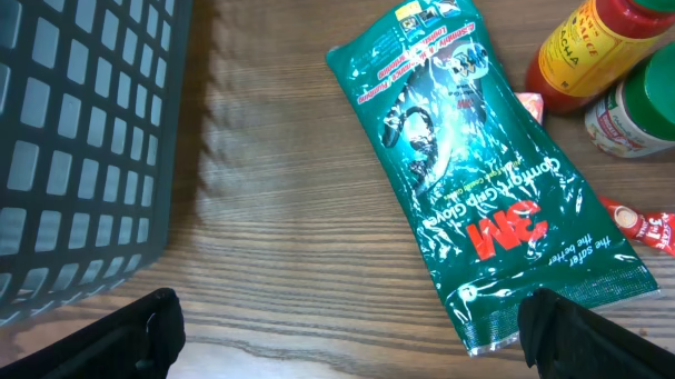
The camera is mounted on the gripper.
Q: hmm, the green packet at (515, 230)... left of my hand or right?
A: Right.
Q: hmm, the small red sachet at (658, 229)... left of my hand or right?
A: Right.
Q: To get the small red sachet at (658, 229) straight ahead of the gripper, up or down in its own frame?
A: Down.
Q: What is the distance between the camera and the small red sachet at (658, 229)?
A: 284 mm.
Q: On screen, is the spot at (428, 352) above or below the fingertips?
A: Below.
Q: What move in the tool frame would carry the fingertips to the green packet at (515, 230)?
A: Right 120 mm, down 82 mm, forward 157 mm.
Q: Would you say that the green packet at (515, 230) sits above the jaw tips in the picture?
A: Yes.
